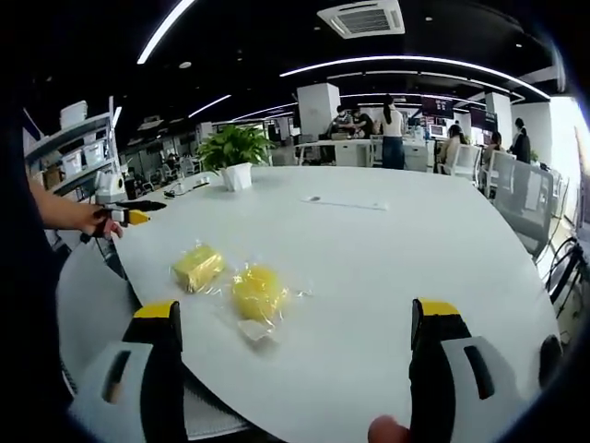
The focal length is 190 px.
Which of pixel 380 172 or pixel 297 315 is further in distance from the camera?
pixel 380 172

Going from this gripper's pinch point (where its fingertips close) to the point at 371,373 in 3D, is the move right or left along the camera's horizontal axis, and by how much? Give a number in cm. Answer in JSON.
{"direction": "right", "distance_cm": 7.1}

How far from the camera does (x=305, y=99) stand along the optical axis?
15.481 ft

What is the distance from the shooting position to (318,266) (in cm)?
35.1

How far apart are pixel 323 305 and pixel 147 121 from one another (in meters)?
6.621

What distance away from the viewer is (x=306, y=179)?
977mm

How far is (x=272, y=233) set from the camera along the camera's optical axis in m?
0.491

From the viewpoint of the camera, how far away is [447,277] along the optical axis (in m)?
0.255

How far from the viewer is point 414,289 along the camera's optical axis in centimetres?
25.4

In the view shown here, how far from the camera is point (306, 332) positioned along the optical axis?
22.1 centimetres

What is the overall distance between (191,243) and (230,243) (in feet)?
0.417

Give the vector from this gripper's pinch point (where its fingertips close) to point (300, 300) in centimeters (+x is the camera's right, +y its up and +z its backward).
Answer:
(-0.4, -6.9, -14.9)

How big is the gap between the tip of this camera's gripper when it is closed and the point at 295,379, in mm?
127

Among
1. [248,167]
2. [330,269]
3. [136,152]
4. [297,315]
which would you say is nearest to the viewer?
[297,315]

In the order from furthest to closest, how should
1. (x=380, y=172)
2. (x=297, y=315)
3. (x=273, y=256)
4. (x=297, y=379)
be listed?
(x=380, y=172) → (x=273, y=256) → (x=297, y=315) → (x=297, y=379)

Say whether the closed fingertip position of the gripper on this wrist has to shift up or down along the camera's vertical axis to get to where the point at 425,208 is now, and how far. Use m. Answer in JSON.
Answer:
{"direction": "up", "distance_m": 0.088}

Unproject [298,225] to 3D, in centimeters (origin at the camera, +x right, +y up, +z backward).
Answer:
(0.5, -1.9, -51.3)

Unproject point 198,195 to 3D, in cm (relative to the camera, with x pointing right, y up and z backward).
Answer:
(-55.4, 13.3, -100.4)

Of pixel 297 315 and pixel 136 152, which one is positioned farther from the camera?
pixel 136 152

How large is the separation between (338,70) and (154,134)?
225.19 inches

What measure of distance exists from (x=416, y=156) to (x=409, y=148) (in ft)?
0.528

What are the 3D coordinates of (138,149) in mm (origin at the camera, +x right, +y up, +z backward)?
(-4859, 2144, -4253)

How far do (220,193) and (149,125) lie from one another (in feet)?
19.458

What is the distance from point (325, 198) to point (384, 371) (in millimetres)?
577

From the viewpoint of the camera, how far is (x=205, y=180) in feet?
4.224

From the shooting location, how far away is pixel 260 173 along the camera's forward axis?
1341 millimetres

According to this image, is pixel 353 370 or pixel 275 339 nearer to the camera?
pixel 353 370
